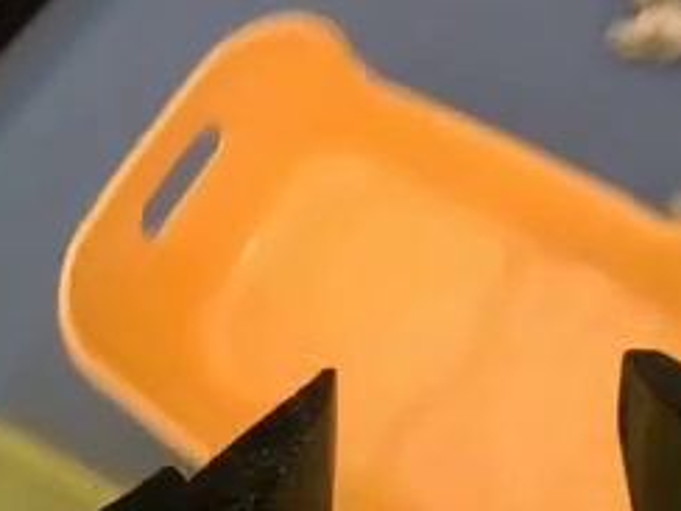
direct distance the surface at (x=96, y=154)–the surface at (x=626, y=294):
7.0 inches
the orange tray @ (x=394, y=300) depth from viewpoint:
10.2 inches
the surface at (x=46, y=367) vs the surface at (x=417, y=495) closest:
the surface at (x=417, y=495)
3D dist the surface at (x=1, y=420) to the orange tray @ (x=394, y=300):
5.1 inches
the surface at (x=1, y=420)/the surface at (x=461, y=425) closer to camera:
the surface at (x=461, y=425)
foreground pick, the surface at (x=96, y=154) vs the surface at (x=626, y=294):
the surface at (x=626, y=294)
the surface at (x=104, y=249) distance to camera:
9.2 inches
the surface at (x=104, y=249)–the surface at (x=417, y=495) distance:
4.1 inches
